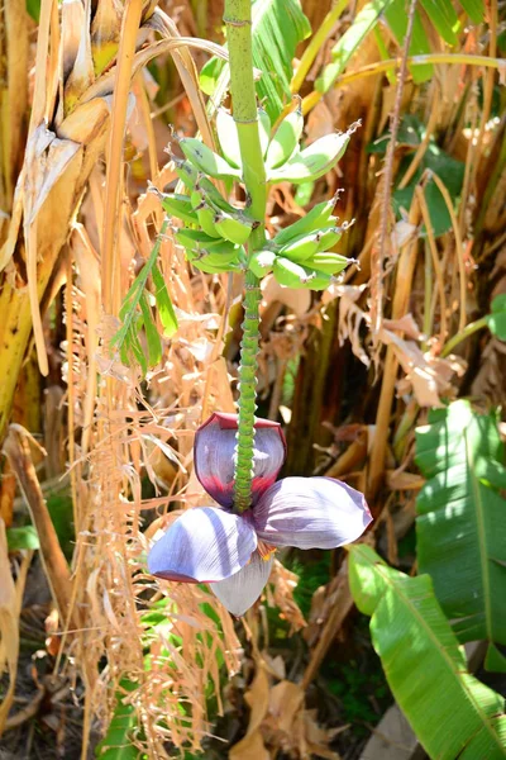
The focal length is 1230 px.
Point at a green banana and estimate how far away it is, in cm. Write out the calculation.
Location: (313, 160)
Endpoints: (268, 181), (354, 128)
Size in the image = √((354 − 268)² + (181 − 128)²) = 101 px
Physical size ≈ 11.9 cm
Distance from the camera = focal length × physical size ÷ size in the image = 1230 × 11.9 ÷ 101 = 144.9 cm
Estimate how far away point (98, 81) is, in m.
1.968
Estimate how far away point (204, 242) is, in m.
1.418
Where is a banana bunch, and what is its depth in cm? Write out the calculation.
Location: (233, 226)
Endpoints: (172, 157), (347, 259)
Size in the image = √((347 − 172)² + (259 − 157)²) = 203 px
Physical size ≈ 23.3 cm
Distance from the camera = focal length × physical size ÷ size in the image = 1230 × 23.3 ÷ 203 = 141.2 cm
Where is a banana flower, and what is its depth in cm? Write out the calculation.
Location: (257, 527)
Endpoints: (148, 565), (345, 484)
Size in the image = √((345 − 148)² + (565 − 484)²) = 213 px
Physical size ≈ 26.6 cm
Distance from the camera = focal length × physical size ÷ size in the image = 1230 × 26.6 ÷ 213 = 153.6 cm
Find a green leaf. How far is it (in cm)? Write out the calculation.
Location: (146, 321)
Endpoints: (143, 373), (165, 222)
Size in the image = √((165 − 143)² + (373 − 222)²) = 153 px
Physical size ≈ 22.2 cm
Distance from the camera = focal length × physical size ÷ size in the image = 1230 × 22.2 ÷ 153 = 178.5 cm
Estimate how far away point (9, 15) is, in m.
2.278
